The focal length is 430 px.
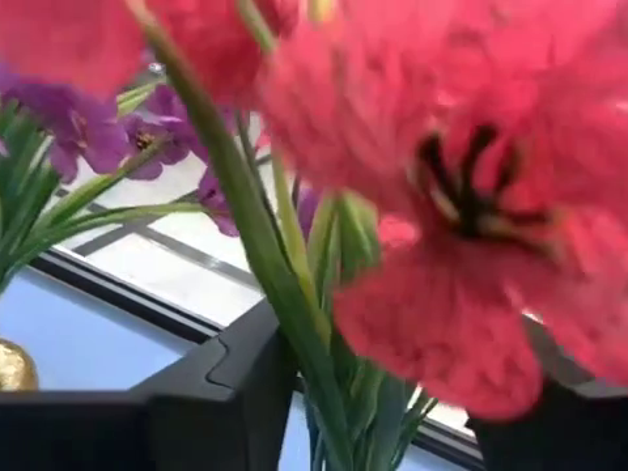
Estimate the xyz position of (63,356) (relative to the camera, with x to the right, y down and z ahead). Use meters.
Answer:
(-0.210, 0.102, 0.369)

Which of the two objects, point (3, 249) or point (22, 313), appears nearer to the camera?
point (3, 249)

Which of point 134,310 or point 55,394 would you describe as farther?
point 134,310

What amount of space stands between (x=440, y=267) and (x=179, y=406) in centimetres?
4.3

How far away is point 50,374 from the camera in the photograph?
353mm

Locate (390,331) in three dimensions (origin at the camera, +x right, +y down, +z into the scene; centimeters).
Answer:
(1.2, 1.5, 6.7)

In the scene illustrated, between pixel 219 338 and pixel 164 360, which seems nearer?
pixel 219 338

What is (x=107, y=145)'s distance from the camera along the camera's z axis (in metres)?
0.145

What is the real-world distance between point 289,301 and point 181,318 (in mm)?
357

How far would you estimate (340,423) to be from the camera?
92 mm

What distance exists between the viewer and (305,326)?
3.36 inches

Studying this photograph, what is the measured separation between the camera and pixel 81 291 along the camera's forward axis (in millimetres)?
438

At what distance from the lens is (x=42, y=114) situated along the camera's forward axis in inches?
5.27

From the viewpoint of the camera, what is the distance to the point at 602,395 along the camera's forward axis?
5.2 cm

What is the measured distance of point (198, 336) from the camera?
0.407m

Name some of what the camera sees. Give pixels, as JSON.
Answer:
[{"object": "large blossom", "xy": [488, 249]}]

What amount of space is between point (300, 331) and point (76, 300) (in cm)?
41.2

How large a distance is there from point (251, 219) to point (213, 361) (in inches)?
1.02
